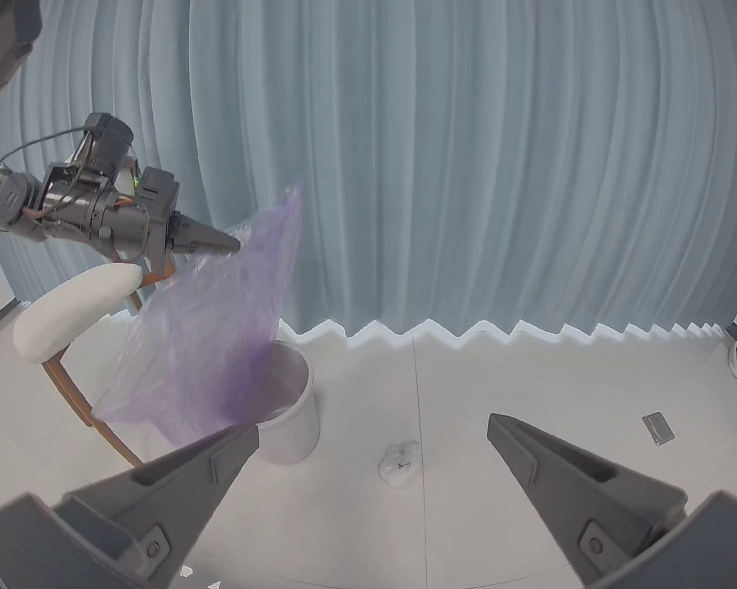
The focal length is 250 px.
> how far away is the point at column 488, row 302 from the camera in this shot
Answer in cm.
82.1 centimetres from the camera.
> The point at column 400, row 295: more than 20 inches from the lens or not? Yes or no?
yes
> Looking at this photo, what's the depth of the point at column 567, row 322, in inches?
Around 30.9 inches.
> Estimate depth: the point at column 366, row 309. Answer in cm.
Roughly 85.6 centimetres.
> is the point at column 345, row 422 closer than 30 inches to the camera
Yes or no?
yes
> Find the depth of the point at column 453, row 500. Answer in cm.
I'd estimate 41.0 centimetres.
